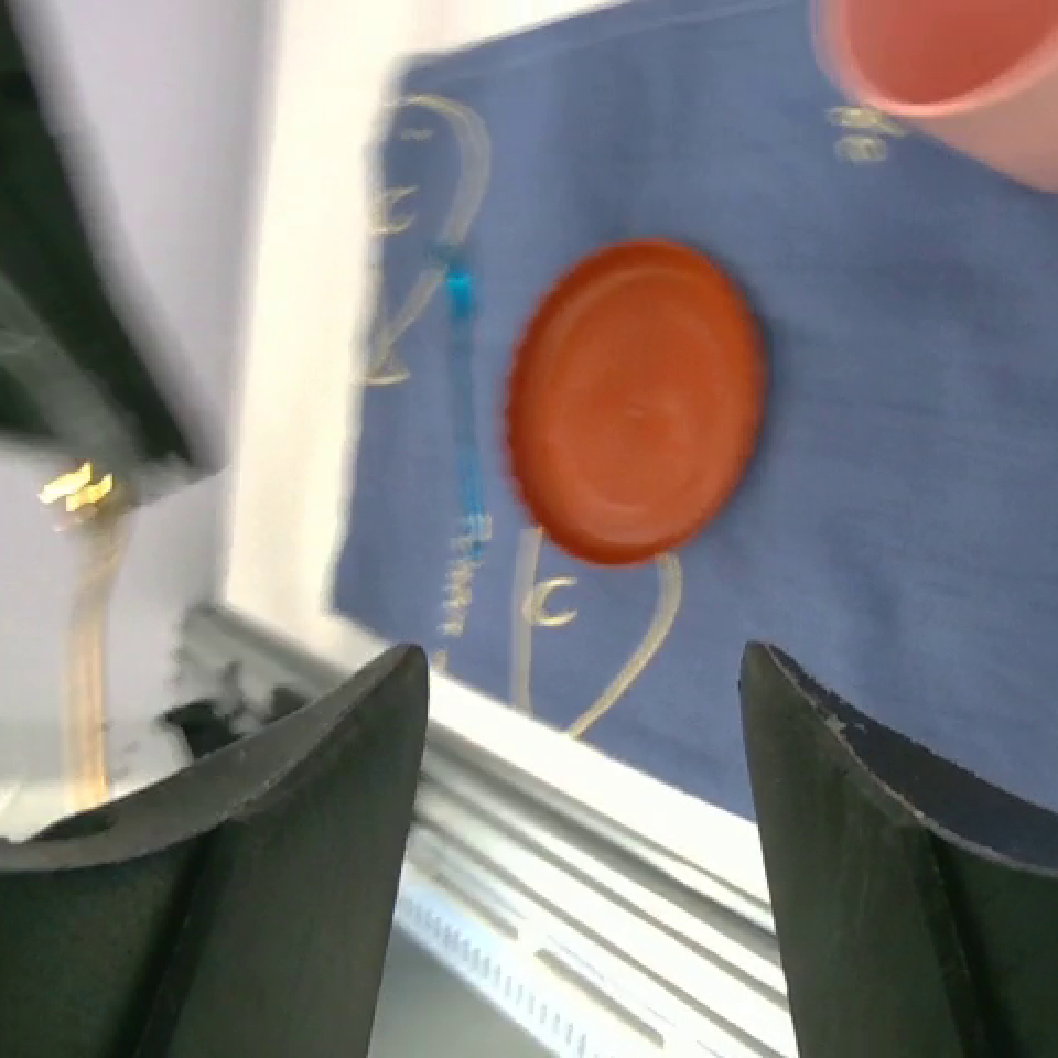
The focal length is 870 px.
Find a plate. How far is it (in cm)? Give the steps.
Location: (631, 402)
Edges: (634, 241), (634, 563)
Span in the image = 563 - 241 = 322 px
Actual span ≈ 17.2 cm
Depth = focal length * actual span / span in the image = 870 * 17.2 / 322 = 46.5 cm
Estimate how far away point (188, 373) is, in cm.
83.2
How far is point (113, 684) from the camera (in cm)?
84.7
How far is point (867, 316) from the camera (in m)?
0.389
